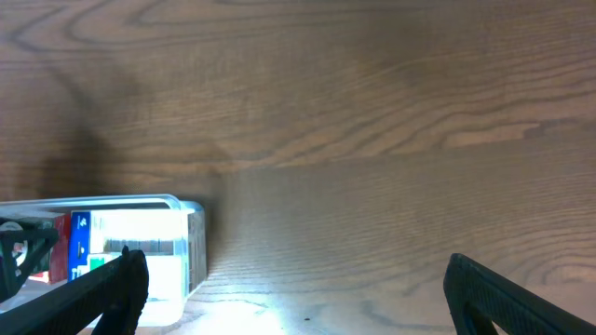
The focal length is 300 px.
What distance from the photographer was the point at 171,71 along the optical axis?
1.418 ft

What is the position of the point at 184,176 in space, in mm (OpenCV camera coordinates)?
(-152, 14, 416)

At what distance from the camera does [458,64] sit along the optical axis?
390 mm

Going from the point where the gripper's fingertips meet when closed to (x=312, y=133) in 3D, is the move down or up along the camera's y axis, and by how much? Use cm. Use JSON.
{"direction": "up", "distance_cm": 7.8}

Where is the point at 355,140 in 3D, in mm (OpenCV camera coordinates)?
(78, -34, 396)

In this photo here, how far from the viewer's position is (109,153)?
0.431m

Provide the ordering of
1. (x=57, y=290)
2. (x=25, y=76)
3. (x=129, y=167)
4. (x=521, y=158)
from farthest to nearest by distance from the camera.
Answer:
(x=25, y=76) → (x=129, y=167) → (x=521, y=158) → (x=57, y=290)

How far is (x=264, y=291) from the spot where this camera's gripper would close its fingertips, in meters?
0.324

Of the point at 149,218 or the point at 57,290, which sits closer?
the point at 57,290

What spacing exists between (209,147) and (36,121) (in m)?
0.276

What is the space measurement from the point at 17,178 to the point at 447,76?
2.058 ft

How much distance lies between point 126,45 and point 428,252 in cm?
51.0

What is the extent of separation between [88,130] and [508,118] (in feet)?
1.889

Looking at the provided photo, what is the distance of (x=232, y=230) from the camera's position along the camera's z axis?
1.319 feet

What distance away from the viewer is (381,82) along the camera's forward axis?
39.9 centimetres

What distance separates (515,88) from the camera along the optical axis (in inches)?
14.96

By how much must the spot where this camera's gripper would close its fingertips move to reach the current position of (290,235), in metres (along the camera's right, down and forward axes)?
(-0.007, 0.056, 0.298)

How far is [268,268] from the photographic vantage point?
392 millimetres

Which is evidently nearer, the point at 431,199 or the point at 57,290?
the point at 57,290

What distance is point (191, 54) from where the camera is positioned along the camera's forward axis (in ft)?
1.415

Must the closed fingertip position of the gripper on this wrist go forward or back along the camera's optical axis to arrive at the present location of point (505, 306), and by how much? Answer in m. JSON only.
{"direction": "back", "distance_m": 0.026}

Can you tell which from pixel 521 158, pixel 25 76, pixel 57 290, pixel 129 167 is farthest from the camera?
pixel 25 76

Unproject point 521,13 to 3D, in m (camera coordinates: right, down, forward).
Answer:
(0.294, -0.198, 0.388)

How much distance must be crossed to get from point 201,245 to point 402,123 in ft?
1.001

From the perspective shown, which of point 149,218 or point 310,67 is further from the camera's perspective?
point 310,67

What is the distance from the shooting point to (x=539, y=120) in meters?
0.373

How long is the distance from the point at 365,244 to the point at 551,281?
0.221 metres
